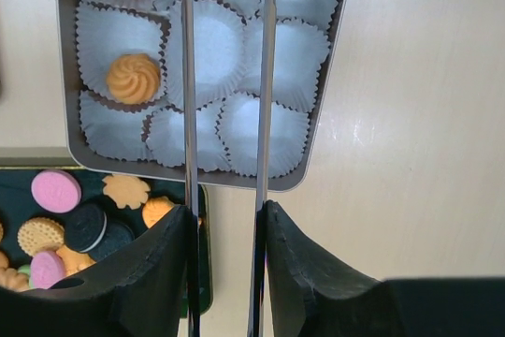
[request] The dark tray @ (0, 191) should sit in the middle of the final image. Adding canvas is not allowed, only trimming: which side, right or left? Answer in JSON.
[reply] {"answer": "right"}
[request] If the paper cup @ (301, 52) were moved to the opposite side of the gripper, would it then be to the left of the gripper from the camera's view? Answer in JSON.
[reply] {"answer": "yes"}
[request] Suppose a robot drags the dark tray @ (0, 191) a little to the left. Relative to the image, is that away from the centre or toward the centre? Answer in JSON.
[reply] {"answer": "away from the centre"}
